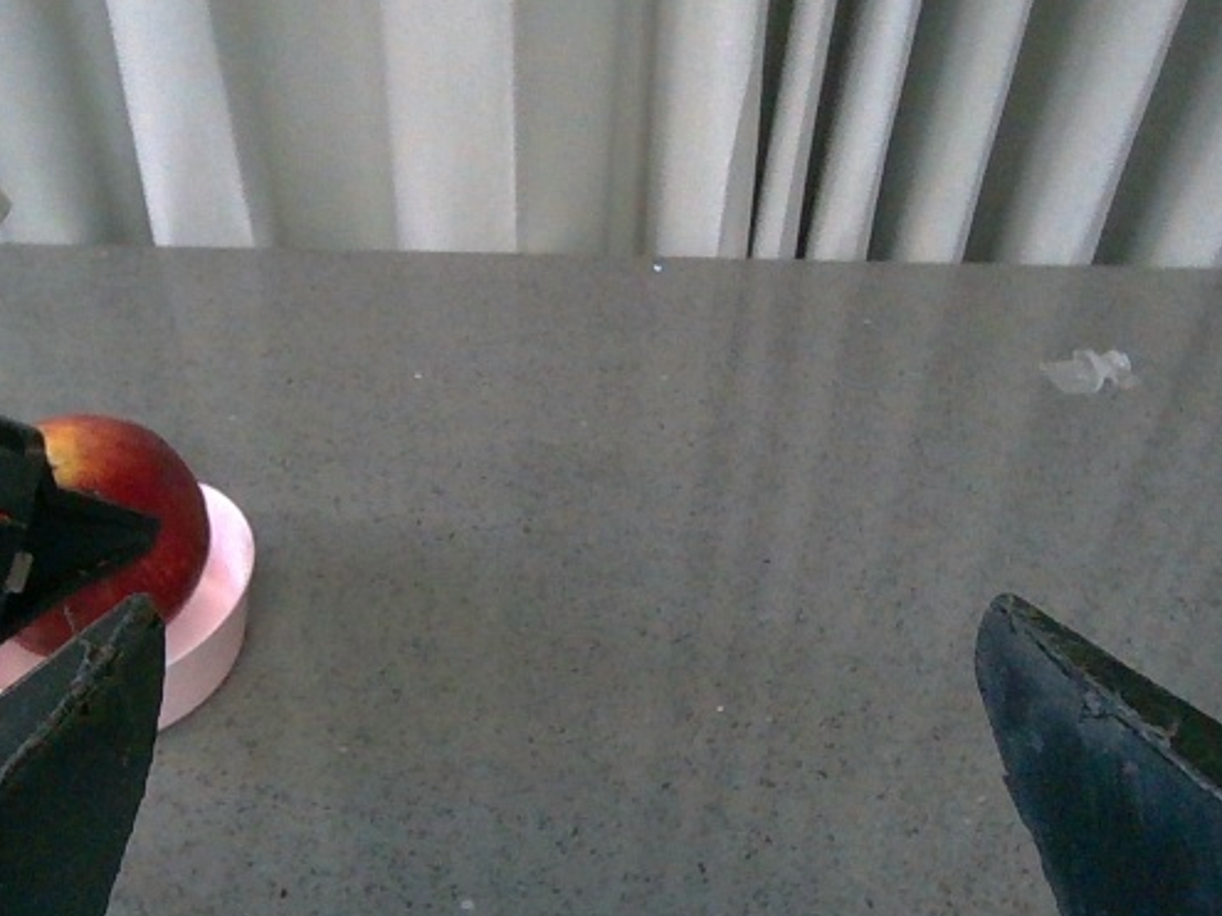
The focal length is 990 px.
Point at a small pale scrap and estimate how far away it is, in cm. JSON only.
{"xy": [1087, 374], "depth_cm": 57.8}
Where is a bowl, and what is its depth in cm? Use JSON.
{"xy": [211, 625], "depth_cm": 36.6}
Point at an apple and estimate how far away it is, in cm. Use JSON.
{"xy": [124, 497], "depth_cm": 34.0}
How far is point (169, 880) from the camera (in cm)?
31.8
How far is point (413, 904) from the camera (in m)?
0.312
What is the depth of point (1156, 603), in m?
0.422
